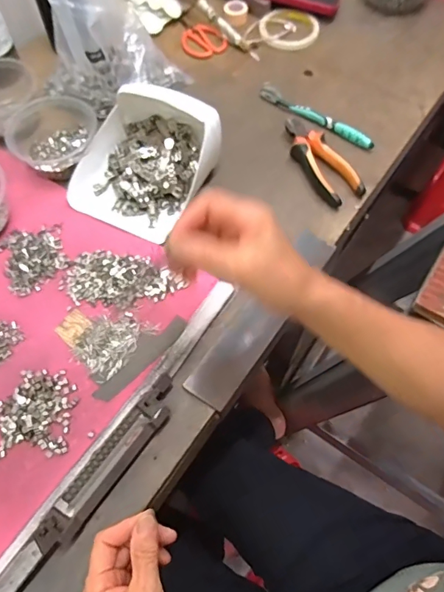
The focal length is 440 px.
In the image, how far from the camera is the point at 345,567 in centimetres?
52.3

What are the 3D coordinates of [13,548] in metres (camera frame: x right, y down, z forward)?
(-0.187, 0.226, 0.384)

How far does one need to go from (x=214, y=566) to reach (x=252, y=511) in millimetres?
85

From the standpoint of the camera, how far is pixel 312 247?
21.12 inches

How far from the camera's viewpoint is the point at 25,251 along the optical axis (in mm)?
523

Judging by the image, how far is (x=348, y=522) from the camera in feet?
1.813

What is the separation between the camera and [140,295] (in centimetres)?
50.4

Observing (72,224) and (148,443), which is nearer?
(148,443)

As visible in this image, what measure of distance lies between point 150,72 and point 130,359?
443mm

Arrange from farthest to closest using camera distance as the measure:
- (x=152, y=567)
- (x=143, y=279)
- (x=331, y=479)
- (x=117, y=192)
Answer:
(x=331, y=479) > (x=117, y=192) > (x=143, y=279) > (x=152, y=567)

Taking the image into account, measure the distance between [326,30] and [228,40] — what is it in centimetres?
17.0

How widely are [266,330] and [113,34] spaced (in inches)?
19.30

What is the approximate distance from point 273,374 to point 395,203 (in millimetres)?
740

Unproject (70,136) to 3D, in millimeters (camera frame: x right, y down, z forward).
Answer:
(-210, -219, 619)

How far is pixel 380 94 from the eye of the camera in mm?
684

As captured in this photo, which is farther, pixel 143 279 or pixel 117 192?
pixel 117 192

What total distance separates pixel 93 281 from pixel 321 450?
0.798 metres

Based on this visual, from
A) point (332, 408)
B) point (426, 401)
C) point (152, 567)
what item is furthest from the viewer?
point (332, 408)

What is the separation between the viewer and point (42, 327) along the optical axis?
0.488 m

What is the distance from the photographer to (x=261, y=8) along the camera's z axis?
761mm

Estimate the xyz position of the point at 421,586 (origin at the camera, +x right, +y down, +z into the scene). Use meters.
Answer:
(0.143, 0.209, 0.313)

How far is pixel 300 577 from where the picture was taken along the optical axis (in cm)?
53.5

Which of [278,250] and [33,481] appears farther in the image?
[33,481]
